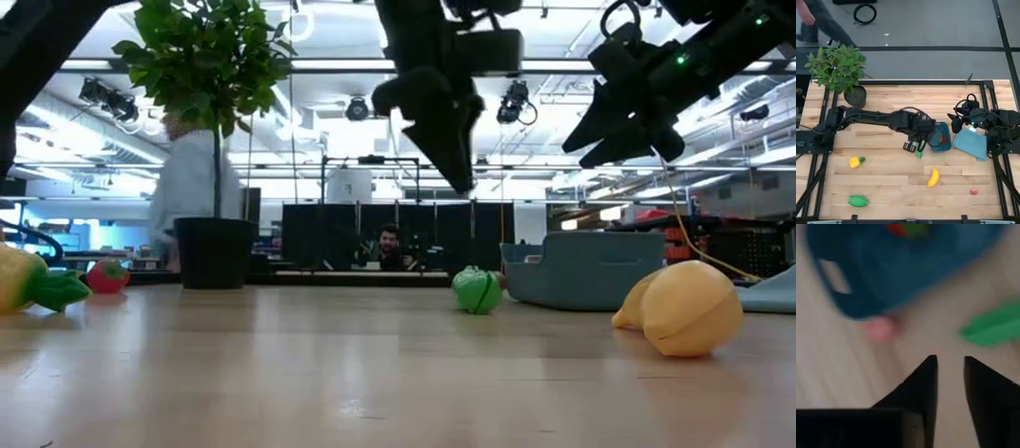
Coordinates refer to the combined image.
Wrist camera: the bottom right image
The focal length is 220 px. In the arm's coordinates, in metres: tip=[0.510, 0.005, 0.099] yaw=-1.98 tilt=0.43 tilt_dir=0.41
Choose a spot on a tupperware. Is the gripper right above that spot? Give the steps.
Tupperware: at (910, 268)
Where the gripper would land: (975, 345)
Error right in the image ≈ -0.063 m
Error up in the image ≈ 0.073 m
Image right, in the arm's axes = (cos(yaw), sin(yaw)) = (cos(-1.98), sin(-1.98)) = (-0.398, -0.917)
Image up, in the arm's axes = (-sin(yaw), cos(yaw)) = (0.917, -0.398)
Move = error right × image right + error up × image up = -0.063 × (-0.398, -0.917) + 0.073 × (0.917, -0.398) = (0.092, 0.029) m
New position = tip + move = (0.510, 0.005) + (0.092, 0.029) = (0.602, 0.034) m
Length of the move = √(0.092² + 0.029²) = 0.096 m
Lined up (within 0.02 m)? 0.096 ≥ 0.02, so no
